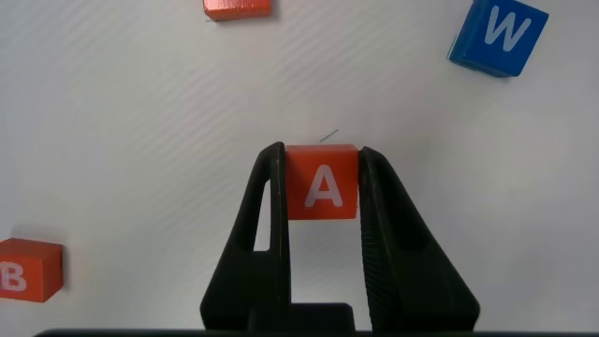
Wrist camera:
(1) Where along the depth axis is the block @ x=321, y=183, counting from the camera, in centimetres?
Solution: Roughly 12.2 cm
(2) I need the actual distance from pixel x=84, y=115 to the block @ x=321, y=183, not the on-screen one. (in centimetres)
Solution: Roughly 13.2 cm
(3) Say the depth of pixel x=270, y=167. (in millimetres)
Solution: Roughly 111 mm
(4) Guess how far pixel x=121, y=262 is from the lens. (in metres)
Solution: Roughly 0.180 m
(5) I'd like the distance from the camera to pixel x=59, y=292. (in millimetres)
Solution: Roughly 184 mm
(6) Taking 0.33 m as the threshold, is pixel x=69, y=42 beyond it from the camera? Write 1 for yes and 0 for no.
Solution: 0
